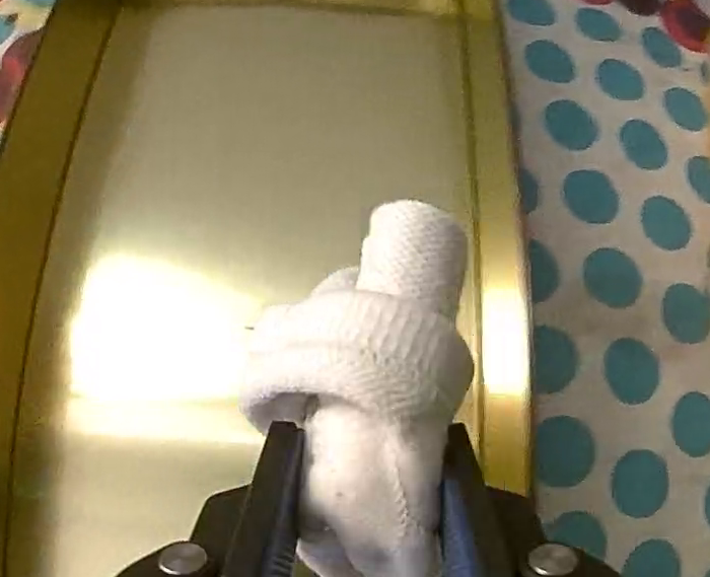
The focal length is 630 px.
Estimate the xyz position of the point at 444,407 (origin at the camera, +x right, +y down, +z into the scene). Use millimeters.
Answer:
(17, 22, 113)

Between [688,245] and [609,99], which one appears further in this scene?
[609,99]

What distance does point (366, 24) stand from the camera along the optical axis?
0.797 feet

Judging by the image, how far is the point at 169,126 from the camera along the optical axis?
0.727 ft

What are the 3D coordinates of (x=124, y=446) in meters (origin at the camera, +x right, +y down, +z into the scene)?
(-0.072, 0.050, 0.182)

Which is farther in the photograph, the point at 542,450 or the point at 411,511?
the point at 542,450

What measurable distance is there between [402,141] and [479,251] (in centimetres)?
5.2

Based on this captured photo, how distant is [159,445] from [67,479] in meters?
0.033

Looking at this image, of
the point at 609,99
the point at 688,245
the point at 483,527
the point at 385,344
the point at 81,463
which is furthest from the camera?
the point at 609,99

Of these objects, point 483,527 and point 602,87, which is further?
point 602,87

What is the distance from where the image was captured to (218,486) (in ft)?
0.590

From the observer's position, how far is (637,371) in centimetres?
20.4

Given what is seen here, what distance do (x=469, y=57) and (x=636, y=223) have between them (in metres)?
0.094

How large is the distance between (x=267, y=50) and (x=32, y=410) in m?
0.162

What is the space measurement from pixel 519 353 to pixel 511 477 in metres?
0.032

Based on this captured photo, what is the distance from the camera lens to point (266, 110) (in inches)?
8.90

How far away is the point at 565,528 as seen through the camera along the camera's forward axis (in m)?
0.184

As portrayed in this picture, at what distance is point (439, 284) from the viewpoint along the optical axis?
0.124m

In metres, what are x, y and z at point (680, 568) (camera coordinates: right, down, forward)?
(0.113, 0.099, 0.180)

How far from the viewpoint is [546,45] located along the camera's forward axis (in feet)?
0.826

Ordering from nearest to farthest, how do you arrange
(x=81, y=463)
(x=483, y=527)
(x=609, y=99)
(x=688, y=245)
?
(x=483, y=527) < (x=81, y=463) < (x=688, y=245) < (x=609, y=99)

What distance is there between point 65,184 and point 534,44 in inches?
8.00

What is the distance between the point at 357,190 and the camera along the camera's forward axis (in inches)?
8.53
